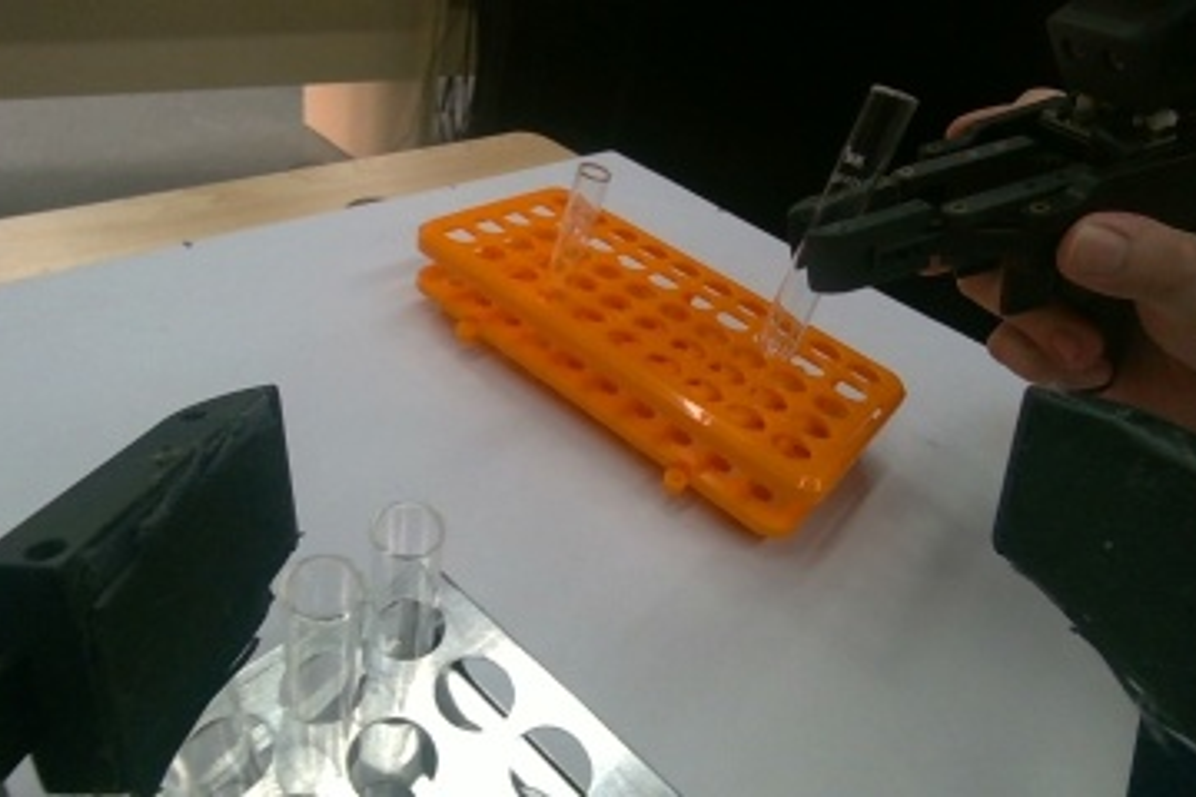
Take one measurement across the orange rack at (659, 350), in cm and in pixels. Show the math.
Physical size ≈ 24.3 cm
Edges: (422, 226), (849, 470)
Size in the image = sqrt((849 - 422)^2 + (470 - 226)^2) = 492 px
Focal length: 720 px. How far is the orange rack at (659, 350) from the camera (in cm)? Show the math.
Depth = focal length * physical size / size in the image = 720 * 24.3 / 492 = 35.6 cm
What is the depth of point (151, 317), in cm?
35.6
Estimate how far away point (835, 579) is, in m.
0.32
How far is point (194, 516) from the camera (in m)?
0.07
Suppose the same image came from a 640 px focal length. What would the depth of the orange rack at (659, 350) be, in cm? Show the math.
Depth = focal length * physical size / size in the image = 640 * 24.3 / 492 = 31.6 cm
